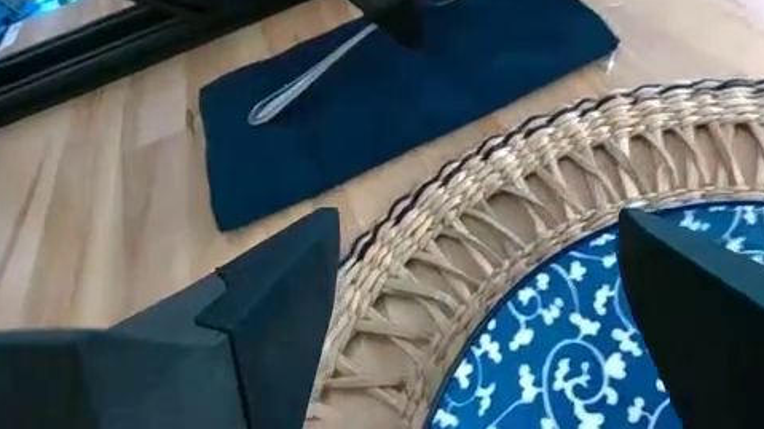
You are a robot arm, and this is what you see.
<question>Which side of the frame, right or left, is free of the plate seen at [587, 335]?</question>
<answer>Left</answer>
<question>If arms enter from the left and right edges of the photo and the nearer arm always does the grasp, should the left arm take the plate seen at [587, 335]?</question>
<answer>No</answer>
